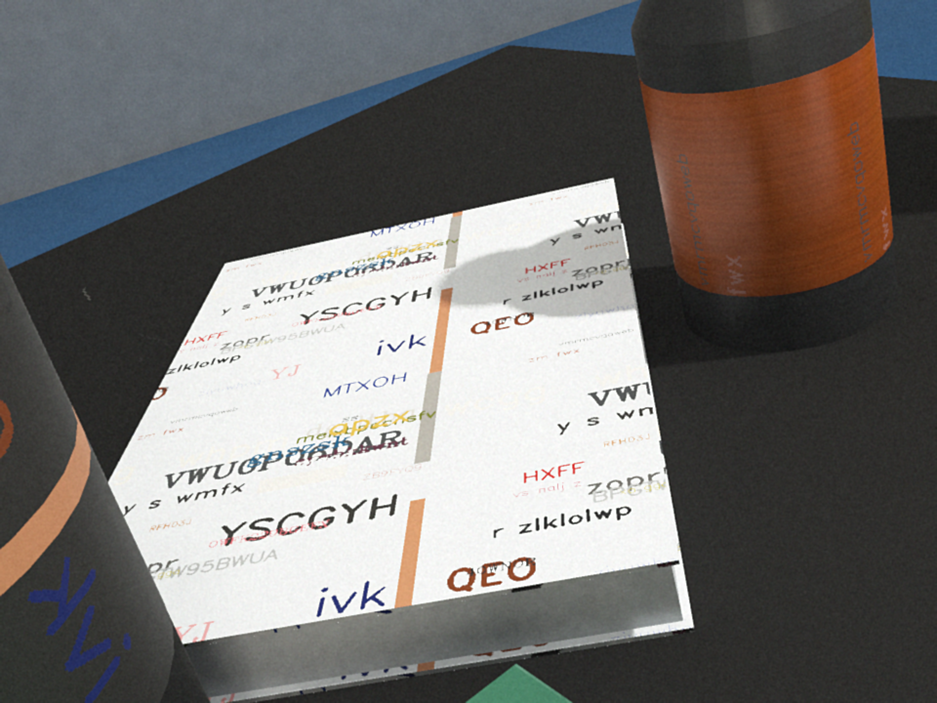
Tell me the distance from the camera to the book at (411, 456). 253 millimetres
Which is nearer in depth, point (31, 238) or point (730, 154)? point (730, 154)
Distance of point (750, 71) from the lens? 252 millimetres
